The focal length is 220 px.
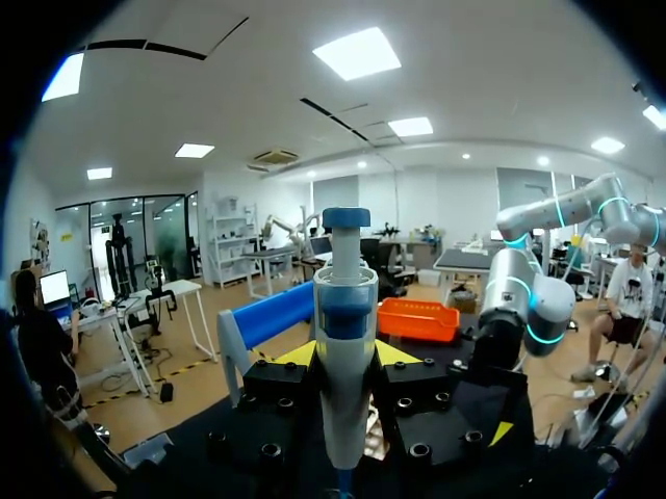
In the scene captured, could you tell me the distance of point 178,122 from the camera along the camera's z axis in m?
1.777

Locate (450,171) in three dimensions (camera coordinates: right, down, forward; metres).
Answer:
(2.563, -2.155, 4.592)

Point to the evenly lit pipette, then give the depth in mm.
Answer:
[346,313], 73 mm

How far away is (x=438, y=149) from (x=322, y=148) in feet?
7.245

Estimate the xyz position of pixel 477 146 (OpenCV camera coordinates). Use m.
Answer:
(2.360, -2.024, 3.013)

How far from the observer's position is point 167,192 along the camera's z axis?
4185 millimetres

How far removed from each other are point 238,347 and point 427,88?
265.6cm

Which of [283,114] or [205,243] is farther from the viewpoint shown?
[205,243]

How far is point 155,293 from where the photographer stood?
45.56 inches

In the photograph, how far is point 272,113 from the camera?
7.311 ft

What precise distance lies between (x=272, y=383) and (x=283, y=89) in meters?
2.544

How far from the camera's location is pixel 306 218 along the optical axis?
3466 millimetres

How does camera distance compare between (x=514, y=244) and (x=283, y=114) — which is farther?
(x=283, y=114)

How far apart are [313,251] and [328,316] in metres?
2.507

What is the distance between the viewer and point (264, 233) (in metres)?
3.046

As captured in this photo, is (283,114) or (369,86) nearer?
(369,86)

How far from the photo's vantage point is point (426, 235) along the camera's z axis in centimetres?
412.0

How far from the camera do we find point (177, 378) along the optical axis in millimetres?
1281
